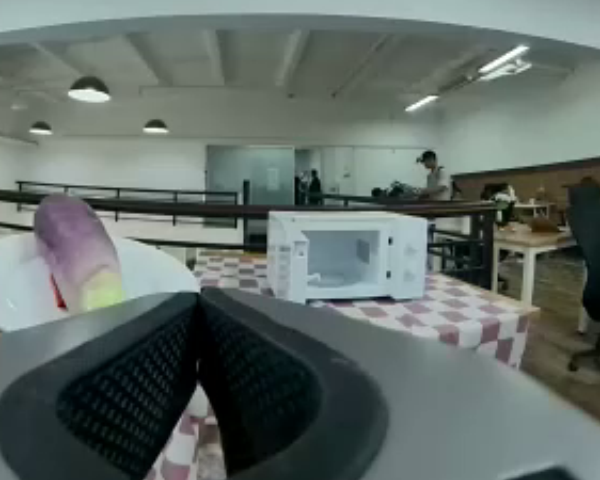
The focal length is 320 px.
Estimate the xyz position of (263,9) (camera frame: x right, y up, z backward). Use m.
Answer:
(-0.155, 1.390, -1.633)

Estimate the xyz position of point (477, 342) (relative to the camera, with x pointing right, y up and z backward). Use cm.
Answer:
(47.0, -28.5, -88.3)

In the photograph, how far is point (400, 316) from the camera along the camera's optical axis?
962 millimetres

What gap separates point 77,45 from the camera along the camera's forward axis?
13.087ft

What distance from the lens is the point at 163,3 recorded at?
1.506 meters

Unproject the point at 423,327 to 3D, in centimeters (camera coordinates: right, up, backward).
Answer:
(32.0, -23.2, -88.5)

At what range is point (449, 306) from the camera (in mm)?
1034

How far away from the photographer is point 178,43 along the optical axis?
473.3 centimetres

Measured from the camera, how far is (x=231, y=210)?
188.1 cm

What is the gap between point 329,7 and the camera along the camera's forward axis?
67.09 inches

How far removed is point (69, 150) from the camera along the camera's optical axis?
6077mm

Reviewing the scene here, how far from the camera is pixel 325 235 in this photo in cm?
126.6
